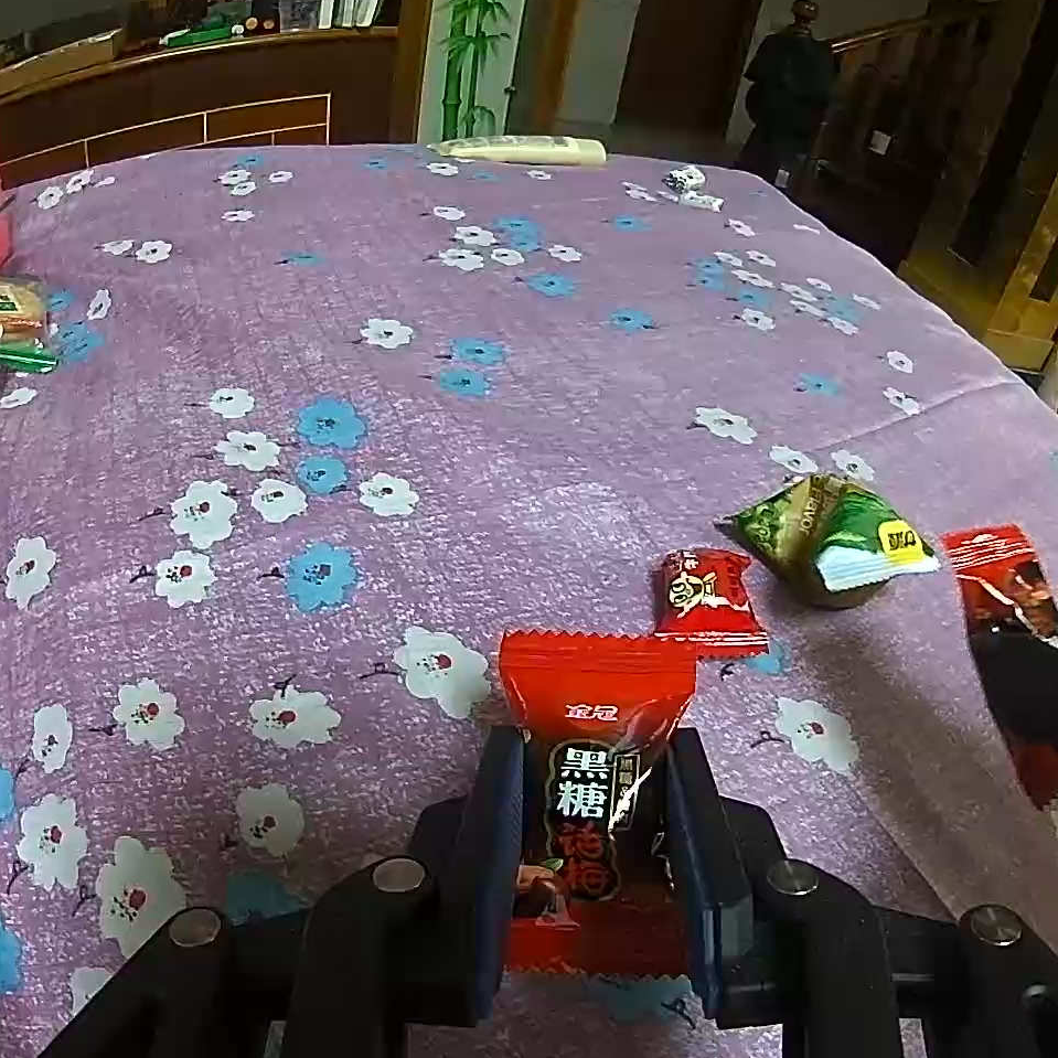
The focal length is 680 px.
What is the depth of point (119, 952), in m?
0.100
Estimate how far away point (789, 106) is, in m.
2.430
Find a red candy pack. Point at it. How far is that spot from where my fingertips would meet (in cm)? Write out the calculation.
Where the fingertips would meet: pixel (586, 745), depth ~ 13.1 cm
Red candy pack: pixel (700, 587), depth ~ 18.6 cm
Forward = object depth - fingertip depth = 18.6 - 13.1 = 5.5 cm
Right of the fingertips ~ 3.1 cm
Down from the fingertips ~ -3.0 cm
Total distance = sqrt(forward**2 + right**2 + down**2) = sqrt(5.5**2 + 3.1**2 + (-3.0)**2) = 7.0 cm
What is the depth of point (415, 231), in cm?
35.0
